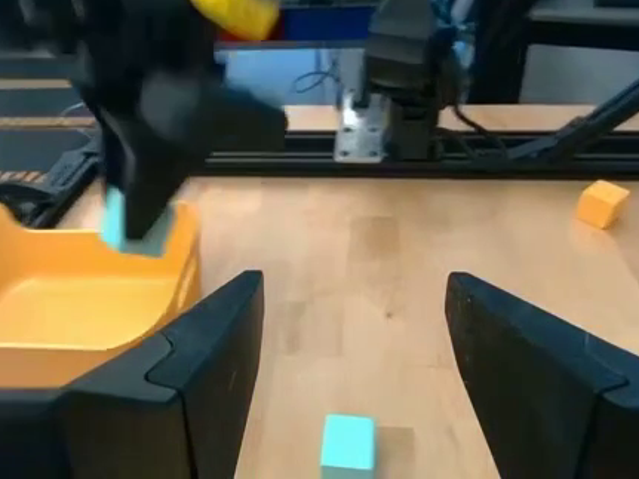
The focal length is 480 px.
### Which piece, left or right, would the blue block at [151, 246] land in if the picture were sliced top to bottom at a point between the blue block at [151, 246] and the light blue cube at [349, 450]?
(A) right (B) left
B

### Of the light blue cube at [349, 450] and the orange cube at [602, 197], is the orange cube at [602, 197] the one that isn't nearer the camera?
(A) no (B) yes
B

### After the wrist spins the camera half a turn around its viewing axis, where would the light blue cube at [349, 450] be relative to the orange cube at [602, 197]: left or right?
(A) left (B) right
B

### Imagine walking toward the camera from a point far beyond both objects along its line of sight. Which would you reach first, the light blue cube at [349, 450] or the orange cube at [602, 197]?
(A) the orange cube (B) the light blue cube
A

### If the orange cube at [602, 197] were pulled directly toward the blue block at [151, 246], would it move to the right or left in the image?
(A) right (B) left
B

